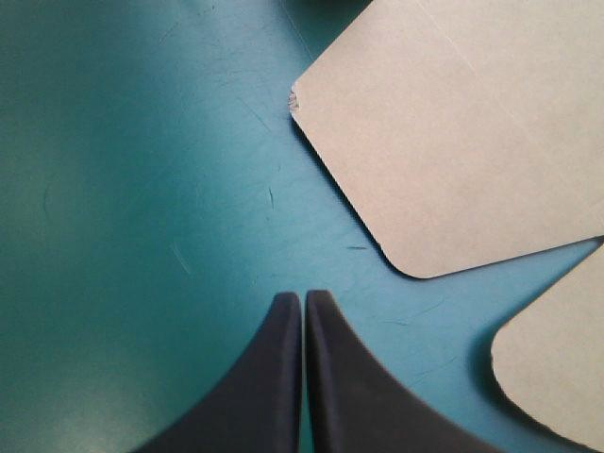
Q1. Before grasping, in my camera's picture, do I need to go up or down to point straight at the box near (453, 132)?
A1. Up.

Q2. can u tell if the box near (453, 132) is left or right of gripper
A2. Right.

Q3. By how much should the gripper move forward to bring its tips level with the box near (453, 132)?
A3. 12 centimeters.

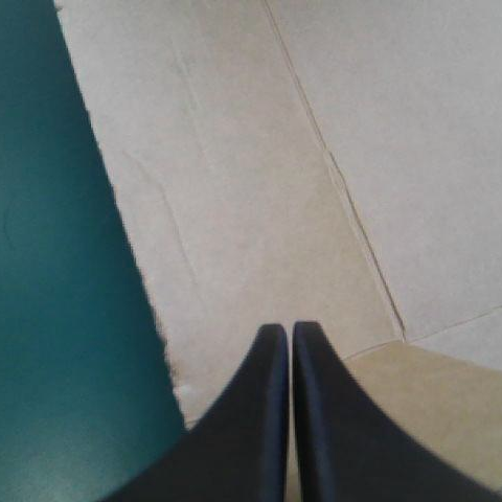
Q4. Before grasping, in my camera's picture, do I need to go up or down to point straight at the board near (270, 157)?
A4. Up.

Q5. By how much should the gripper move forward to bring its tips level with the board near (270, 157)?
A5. 11 centimeters.

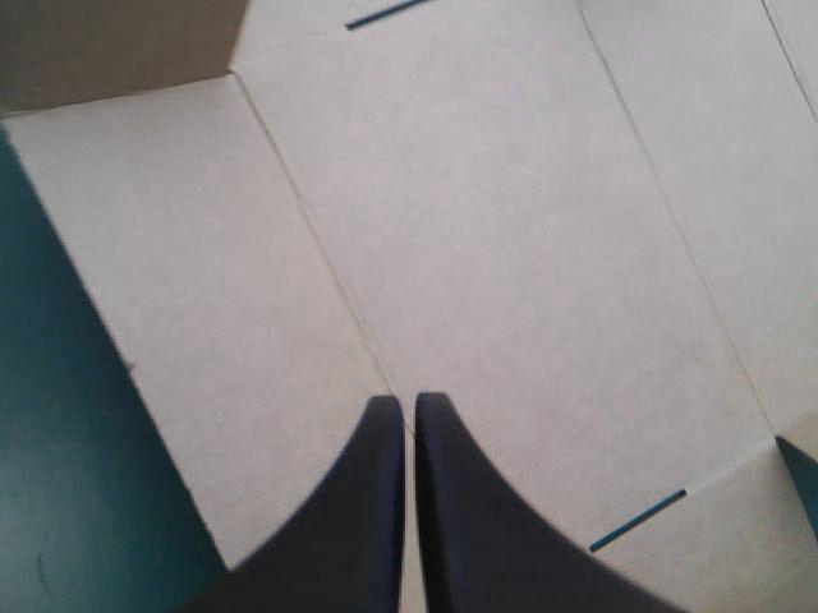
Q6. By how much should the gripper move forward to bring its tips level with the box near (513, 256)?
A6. 19 centimeters.

